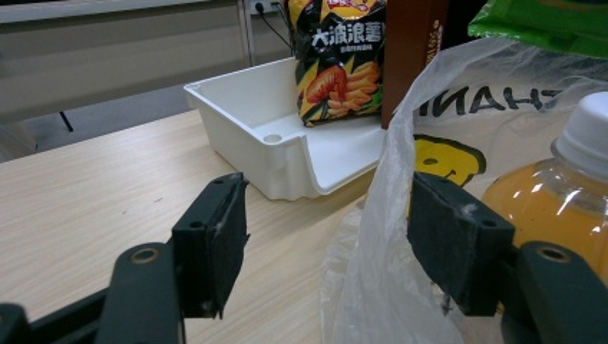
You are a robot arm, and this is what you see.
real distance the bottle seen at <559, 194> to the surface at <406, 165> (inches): 2.0
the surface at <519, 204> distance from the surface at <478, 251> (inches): 2.2
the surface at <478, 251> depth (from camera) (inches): 2.7
